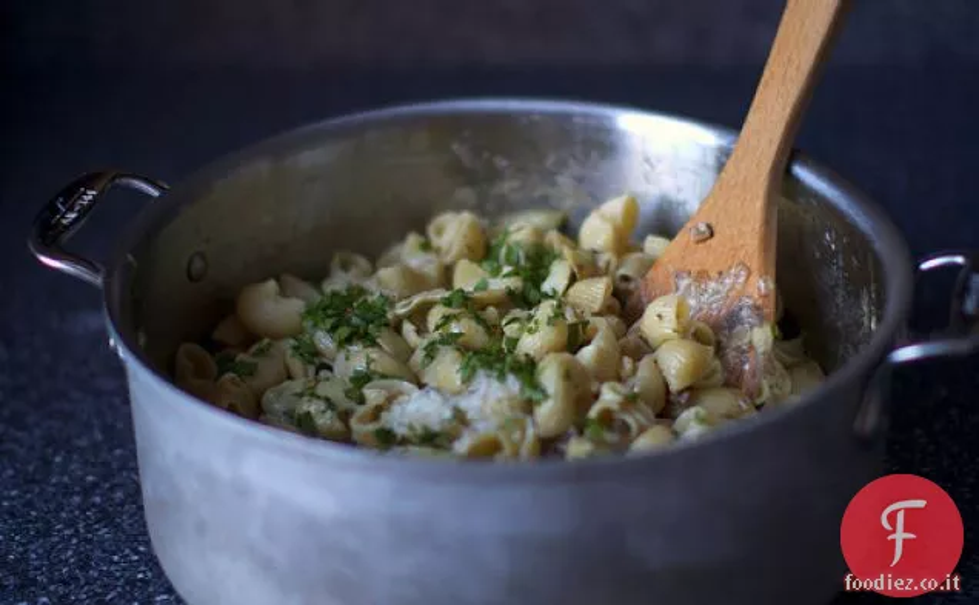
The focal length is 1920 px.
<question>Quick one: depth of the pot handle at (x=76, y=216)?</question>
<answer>0.700 m</answer>
